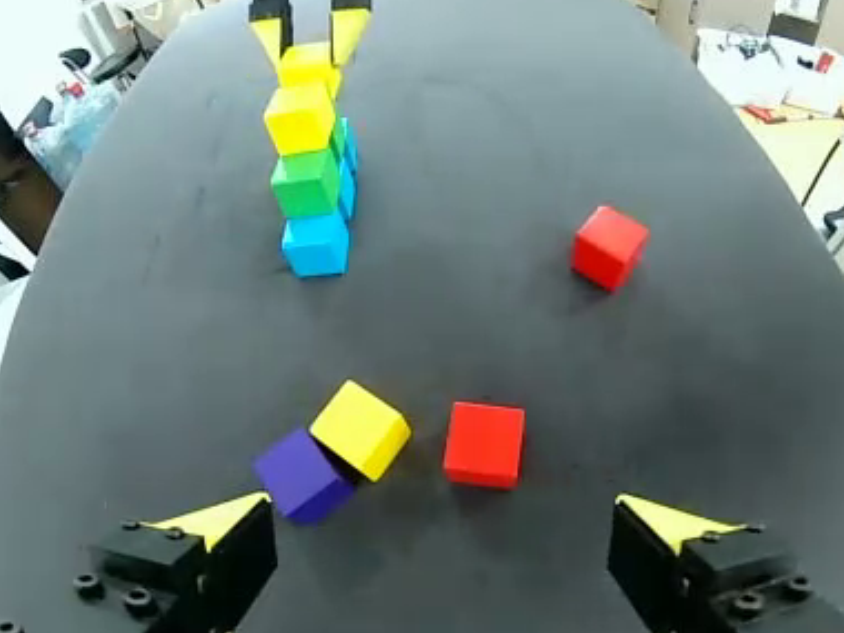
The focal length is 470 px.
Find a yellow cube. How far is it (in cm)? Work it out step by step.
Position in the image: (363, 431)
Edge pixels: (341, 458), (382, 400)
Size in pixels = sqrt((382 - 341)^2 + (458 - 400)^2) = 71 px
Actual size ≈ 3.1 cm
Depth = focal length * actual size / size in pixels = 470 * 3.1 / 71 = 20.5 cm
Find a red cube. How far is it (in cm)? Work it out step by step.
Position in the image: (487, 434)
Edge pixels: (448, 441), (521, 449)
Size in pixels = sqrt((521 - 448)^2 + (449 - 441)^2) = 73 px
Actual size ≈ 3.0 cm
Depth = focal length * actual size / size in pixels = 470 * 3.0 / 73 = 19.3 cm
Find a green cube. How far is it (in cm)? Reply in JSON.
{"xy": [309, 176], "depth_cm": 23.5}
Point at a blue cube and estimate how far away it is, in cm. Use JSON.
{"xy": [314, 243], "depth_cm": 25.1}
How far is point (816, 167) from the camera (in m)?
1.295
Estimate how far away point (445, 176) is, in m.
0.307
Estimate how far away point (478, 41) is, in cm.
40.5
